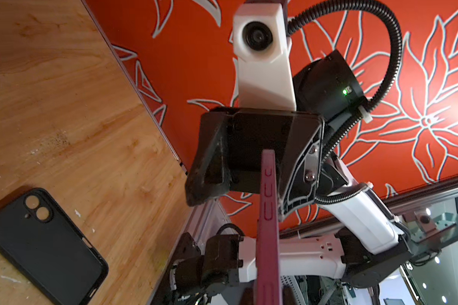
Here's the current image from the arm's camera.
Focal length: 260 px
The length of the black phone case at (48,249) is about 149mm.
The black phone case at (48,249) appears at a camera distance of 315mm.
